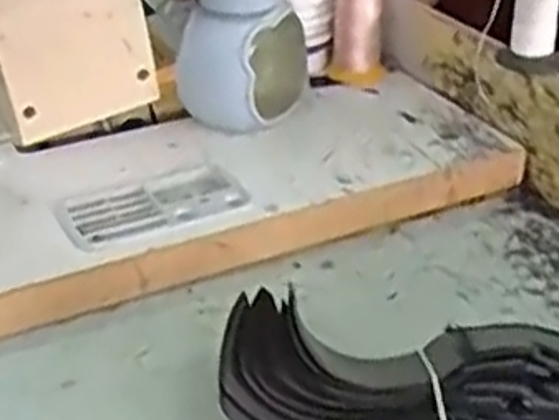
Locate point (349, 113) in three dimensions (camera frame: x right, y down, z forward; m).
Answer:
(0.067, -0.092, 0.941)

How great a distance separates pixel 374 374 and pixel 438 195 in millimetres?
282

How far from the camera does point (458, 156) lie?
86.8 cm

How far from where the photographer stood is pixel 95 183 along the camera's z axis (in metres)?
0.833

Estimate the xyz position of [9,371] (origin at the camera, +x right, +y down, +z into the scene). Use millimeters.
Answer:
(-185, 110, 684)

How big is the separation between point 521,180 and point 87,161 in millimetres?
393

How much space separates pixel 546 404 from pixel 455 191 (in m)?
0.300

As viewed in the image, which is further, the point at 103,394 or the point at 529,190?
the point at 529,190

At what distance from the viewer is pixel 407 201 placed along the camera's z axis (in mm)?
839

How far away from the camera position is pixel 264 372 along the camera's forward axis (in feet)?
1.994

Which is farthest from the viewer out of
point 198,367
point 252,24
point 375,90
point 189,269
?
point 375,90

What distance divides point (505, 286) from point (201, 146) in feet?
0.973

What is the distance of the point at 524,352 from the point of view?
605mm

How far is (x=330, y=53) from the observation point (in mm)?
1048

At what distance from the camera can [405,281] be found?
0.777 metres

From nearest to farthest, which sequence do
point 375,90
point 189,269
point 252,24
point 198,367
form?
point 198,367
point 189,269
point 252,24
point 375,90

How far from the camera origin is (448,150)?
34.58 inches

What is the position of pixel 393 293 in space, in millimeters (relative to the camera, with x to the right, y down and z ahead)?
(88, 63, 761)

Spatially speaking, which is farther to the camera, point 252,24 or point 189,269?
point 252,24

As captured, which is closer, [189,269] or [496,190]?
[189,269]

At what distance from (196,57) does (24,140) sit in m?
0.174

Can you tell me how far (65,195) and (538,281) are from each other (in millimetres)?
389

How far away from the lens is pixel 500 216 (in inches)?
34.06
